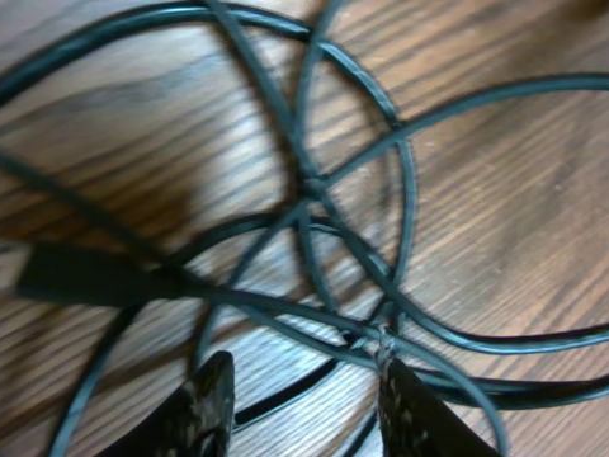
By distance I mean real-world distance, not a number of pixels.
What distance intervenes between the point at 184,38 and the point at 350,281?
9.1 centimetres

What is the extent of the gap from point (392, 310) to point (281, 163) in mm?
69

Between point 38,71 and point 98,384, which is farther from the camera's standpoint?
point 98,384

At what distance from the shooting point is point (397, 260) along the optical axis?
148 mm

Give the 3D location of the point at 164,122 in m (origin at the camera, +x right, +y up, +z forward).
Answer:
(-0.038, 0.028, 0.112)

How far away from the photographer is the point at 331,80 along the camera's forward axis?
4.87 inches

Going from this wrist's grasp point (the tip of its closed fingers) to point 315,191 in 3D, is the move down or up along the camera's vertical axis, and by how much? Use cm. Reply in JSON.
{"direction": "up", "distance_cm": 4.6}

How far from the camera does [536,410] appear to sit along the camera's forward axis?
20.1cm

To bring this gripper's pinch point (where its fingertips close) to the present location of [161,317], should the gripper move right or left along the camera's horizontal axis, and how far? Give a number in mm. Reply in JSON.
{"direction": "left", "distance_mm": 44}

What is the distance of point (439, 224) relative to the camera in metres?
0.151

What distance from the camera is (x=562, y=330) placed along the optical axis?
0.192 meters

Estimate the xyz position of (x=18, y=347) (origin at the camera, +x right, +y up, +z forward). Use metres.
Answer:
(-0.078, -0.033, 0.114)

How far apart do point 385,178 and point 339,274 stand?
0.119 feet

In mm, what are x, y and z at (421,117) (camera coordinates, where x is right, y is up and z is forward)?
(39, 37, 136)

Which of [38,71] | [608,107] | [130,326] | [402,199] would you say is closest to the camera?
[38,71]

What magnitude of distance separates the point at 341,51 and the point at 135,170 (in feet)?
0.224

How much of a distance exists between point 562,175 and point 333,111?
106 mm

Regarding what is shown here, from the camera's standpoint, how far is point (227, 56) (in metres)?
0.113

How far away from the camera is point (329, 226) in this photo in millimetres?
135

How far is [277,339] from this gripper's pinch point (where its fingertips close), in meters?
0.046

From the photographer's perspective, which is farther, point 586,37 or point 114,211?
point 586,37

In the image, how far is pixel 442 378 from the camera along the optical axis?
6.34 inches

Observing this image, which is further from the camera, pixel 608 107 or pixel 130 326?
pixel 608 107

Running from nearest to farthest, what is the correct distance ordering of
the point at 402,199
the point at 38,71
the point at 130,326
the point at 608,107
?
1. the point at 38,71
2. the point at 130,326
3. the point at 402,199
4. the point at 608,107

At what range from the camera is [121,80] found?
0.106 metres

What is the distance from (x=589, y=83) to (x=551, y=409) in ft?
0.515

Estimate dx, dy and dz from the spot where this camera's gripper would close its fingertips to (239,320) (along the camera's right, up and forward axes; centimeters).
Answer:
(-2.2, 0.4, 3.8)
